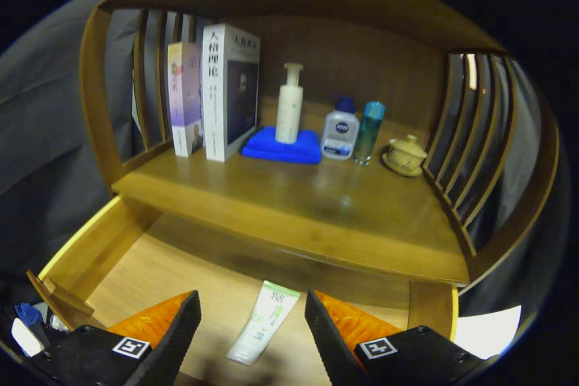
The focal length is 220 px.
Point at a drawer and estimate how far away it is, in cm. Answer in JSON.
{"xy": [95, 254], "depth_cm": 24.8}
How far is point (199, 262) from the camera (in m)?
0.317
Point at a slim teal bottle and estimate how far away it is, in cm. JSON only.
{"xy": [368, 132], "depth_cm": 32.1}
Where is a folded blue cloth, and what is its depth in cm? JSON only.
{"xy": [283, 148], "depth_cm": 34.2}
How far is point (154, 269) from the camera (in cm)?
29.9
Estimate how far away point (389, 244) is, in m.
0.207
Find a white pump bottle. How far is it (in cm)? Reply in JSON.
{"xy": [289, 105], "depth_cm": 33.3}
